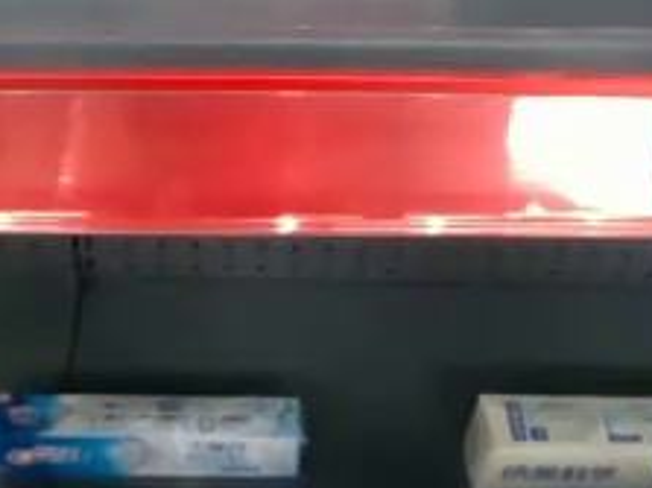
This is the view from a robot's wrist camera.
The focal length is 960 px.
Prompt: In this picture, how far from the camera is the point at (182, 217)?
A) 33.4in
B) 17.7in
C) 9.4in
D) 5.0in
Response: C

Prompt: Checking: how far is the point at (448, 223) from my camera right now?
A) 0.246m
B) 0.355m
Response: A

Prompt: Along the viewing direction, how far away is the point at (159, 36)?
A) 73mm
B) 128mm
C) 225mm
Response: C

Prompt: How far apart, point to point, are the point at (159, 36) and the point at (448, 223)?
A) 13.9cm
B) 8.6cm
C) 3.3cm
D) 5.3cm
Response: B

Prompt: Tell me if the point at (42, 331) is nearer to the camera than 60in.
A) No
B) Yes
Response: B

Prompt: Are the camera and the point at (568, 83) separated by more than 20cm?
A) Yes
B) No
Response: A

